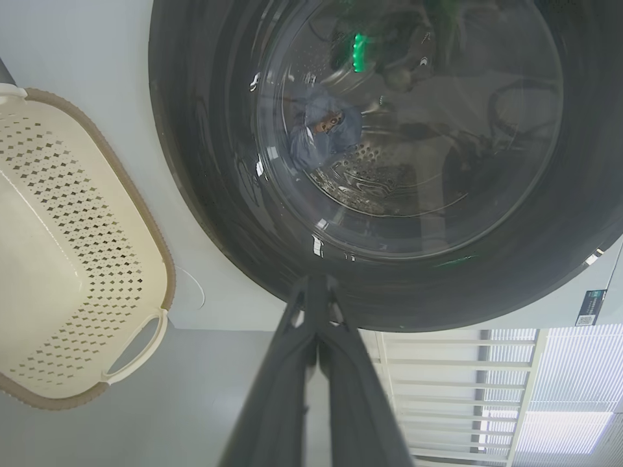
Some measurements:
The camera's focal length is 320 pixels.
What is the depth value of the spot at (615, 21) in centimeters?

20.8 cm

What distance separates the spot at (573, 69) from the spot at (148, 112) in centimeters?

40.8 cm

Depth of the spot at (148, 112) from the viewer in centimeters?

34.8 cm

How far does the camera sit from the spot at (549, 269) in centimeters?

31.3 cm

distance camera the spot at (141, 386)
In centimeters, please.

51.9 cm

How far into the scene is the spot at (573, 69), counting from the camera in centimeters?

23.6 cm

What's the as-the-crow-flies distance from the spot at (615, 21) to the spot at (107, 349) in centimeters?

58.1 cm

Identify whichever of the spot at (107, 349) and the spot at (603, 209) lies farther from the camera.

the spot at (107, 349)

